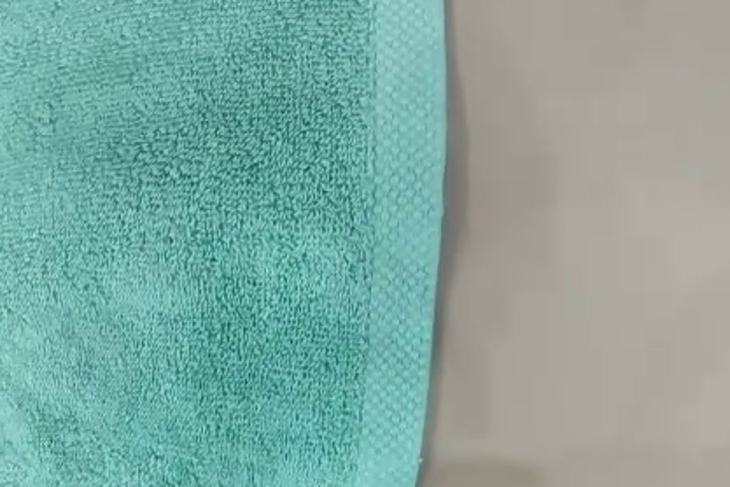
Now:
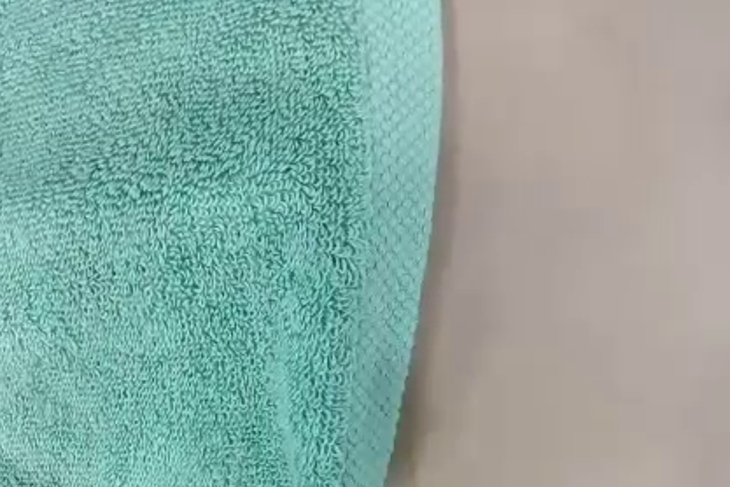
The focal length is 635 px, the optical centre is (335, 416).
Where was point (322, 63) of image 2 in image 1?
[341, 78]
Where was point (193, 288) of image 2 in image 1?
[212, 261]
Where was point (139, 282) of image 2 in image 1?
[165, 252]
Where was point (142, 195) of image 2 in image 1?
[181, 177]
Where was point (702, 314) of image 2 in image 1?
[665, 307]
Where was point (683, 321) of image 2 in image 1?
[646, 312]
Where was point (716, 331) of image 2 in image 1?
[677, 324]
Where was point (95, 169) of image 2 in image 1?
[139, 151]
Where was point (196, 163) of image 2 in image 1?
[230, 155]
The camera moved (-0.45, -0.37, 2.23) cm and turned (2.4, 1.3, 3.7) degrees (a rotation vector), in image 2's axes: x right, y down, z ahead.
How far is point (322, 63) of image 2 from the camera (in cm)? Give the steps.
Same point in image 1: (341, 78)
Lens distortion: too large to triangulate
Estimated depth ≈ 11.3 cm
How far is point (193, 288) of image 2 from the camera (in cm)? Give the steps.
Same point in image 1: (212, 261)
Lens distortion: small
With the camera's turn undone = (212, 261) rotated by (-2.4, -1.3, -3.7) degrees = (189, 297)
Parallax in y = 297 - 288 = 9 px, too small to triangulate
Estimated depth ≈ 13.3 cm
